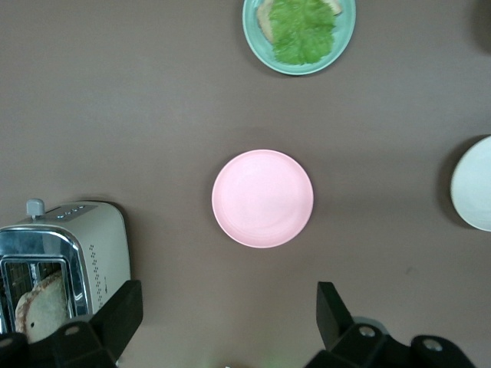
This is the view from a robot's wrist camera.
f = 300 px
Determine the 3D coordinates of the toaster in the camera frame, defined as x forward, y left, z up, and express them in centimeters. Answer: [46.1, 26.9, -8.2]
